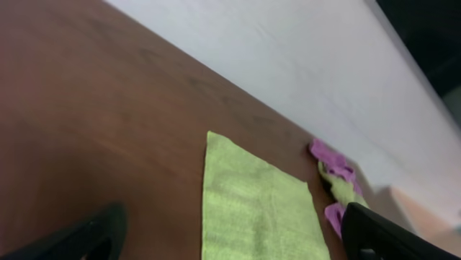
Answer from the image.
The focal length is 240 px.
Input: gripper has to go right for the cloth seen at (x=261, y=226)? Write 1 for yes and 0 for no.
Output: 1
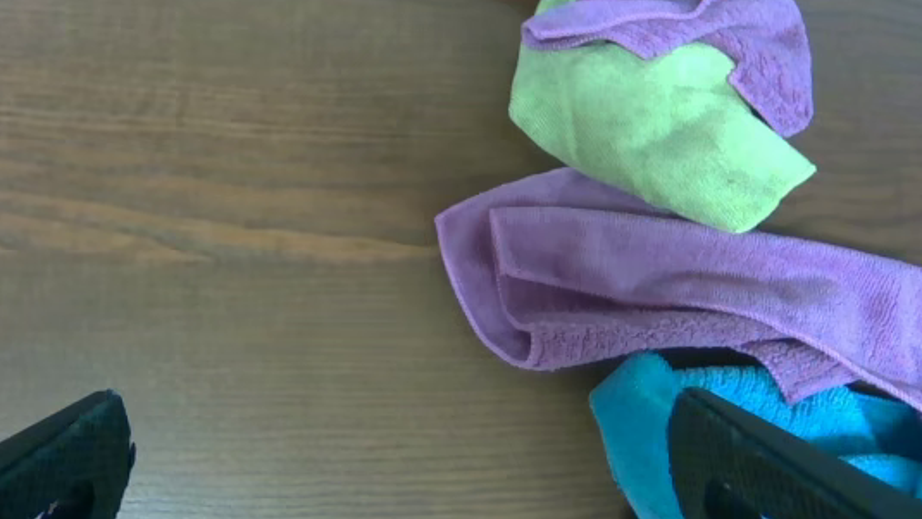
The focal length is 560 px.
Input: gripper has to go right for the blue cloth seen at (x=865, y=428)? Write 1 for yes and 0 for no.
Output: 1
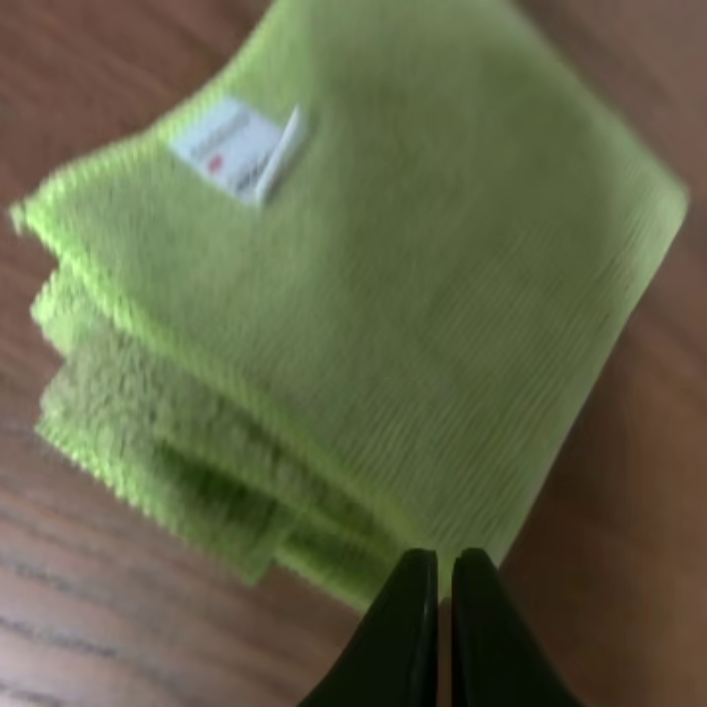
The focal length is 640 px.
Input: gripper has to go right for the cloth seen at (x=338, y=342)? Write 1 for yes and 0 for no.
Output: 0
